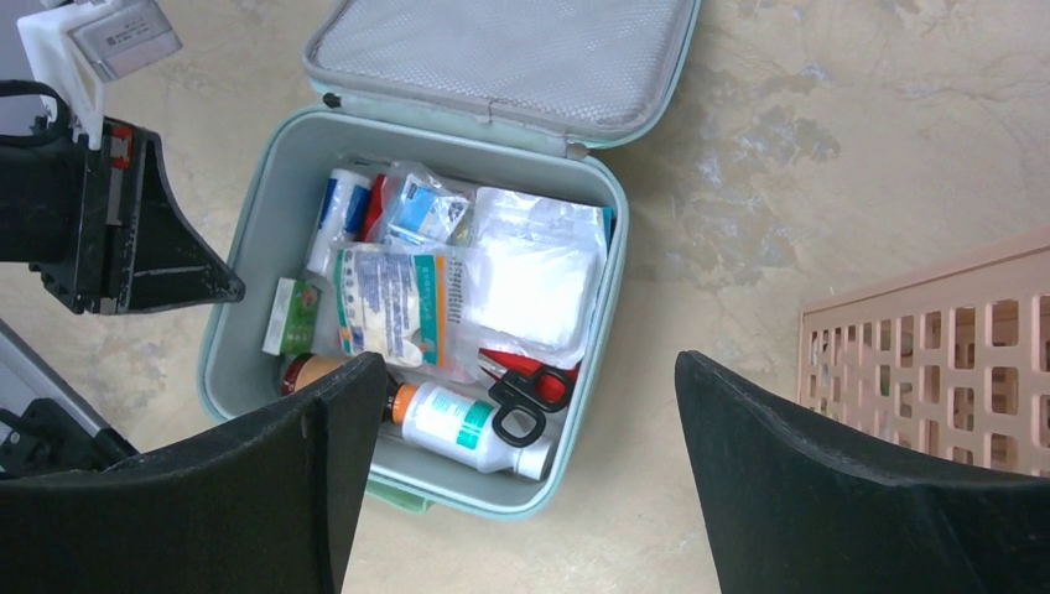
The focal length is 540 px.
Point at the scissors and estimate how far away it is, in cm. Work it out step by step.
Pixel: (515, 390)
Opposite edges: (513, 446), (526, 375)
Size in the image = sqrt((526 - 513)^2 + (446 - 375)^2) = 72 px
Physical size ≈ 4.7 cm
Depth = focal length * physical size / size in the image = 540 * 4.7 / 72 = 35.2 cm
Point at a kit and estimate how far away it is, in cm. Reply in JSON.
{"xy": [479, 89], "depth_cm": 34.3}
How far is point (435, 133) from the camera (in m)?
0.354
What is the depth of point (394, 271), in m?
0.376
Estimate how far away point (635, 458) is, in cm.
38.4
